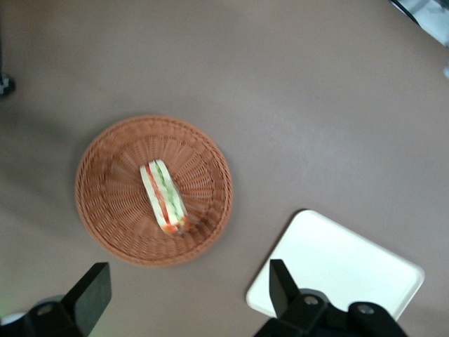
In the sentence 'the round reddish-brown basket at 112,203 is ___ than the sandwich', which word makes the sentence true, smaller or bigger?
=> Bigger
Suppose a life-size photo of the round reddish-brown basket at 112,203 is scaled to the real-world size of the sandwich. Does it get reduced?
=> Yes
